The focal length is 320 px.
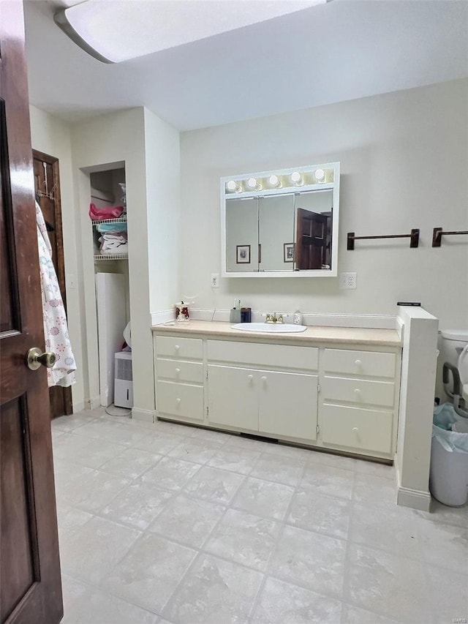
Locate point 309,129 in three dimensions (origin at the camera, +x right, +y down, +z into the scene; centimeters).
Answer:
(56, -135, 235)

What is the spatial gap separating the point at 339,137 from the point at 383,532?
241 centimetres

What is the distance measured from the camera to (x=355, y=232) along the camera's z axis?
2295 millimetres

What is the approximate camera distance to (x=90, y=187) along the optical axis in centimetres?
272

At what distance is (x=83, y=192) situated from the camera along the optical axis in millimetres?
2643

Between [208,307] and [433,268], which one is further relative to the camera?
[208,307]

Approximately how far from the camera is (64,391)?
264cm

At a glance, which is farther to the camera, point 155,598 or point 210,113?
point 210,113

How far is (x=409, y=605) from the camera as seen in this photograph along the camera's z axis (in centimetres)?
111

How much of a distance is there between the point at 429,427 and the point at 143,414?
1.99m

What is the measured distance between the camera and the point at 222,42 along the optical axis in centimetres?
164

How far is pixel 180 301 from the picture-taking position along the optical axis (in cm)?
282

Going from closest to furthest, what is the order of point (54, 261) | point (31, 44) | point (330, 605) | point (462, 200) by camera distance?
1. point (330, 605)
2. point (31, 44)
3. point (462, 200)
4. point (54, 261)

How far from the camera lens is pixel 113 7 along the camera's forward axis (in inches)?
56.3

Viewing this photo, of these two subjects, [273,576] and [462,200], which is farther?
[462,200]

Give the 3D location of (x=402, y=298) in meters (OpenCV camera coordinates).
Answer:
(1.18, -0.09, 2.22)

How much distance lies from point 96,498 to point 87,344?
1.40 m

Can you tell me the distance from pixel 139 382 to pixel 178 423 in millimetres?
452

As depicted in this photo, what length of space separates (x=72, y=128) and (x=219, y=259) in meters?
1.57

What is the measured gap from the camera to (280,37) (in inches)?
63.5

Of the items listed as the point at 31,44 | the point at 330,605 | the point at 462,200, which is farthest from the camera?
the point at 462,200

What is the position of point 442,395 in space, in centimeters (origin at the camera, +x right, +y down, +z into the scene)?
(140, 56, 213)

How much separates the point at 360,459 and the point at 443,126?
2.21m
